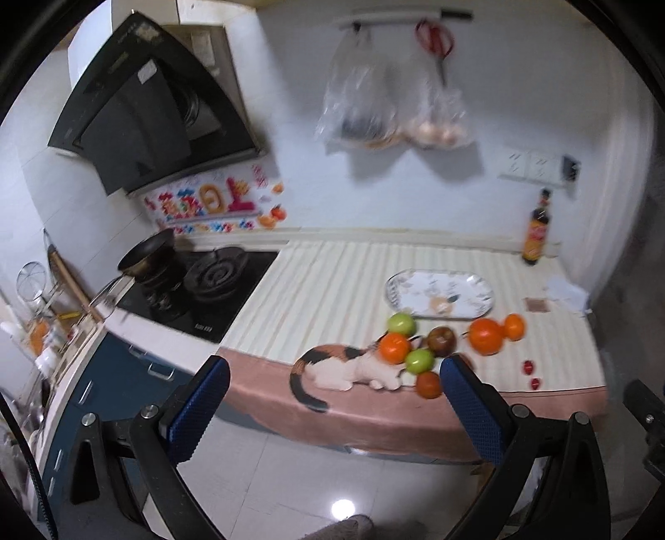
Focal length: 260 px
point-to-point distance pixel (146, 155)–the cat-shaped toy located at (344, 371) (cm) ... 93
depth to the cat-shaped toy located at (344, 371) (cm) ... 49
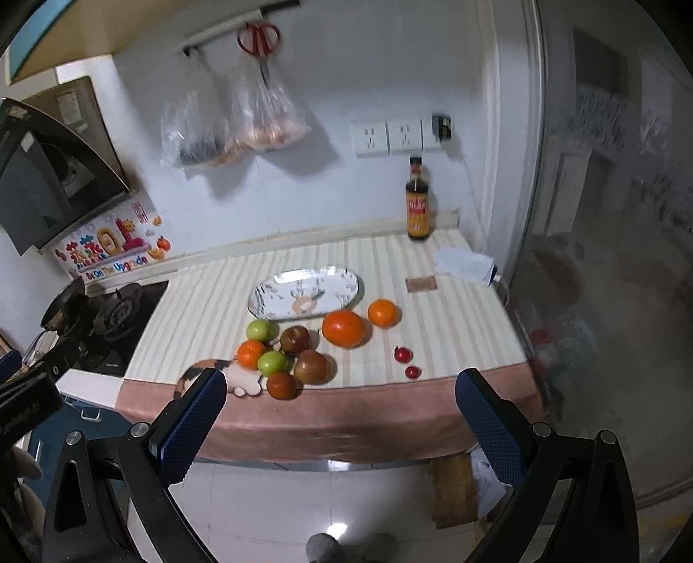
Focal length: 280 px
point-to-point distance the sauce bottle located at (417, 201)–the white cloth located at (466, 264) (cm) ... 21
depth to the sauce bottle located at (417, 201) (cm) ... 69
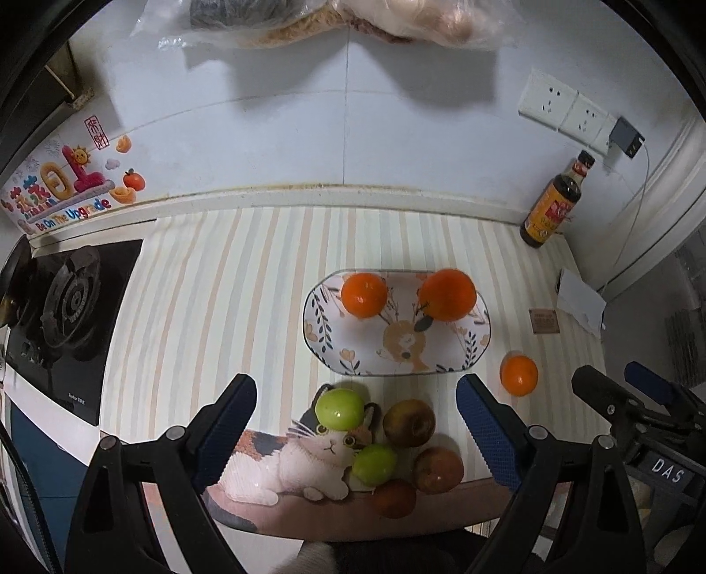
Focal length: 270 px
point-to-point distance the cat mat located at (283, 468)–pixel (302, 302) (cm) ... 25
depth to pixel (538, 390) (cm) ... 36
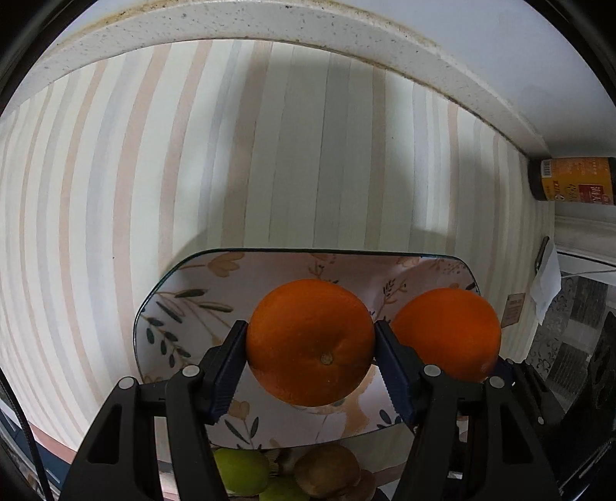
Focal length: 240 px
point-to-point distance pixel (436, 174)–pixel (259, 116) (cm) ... 14
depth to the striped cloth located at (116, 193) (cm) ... 11
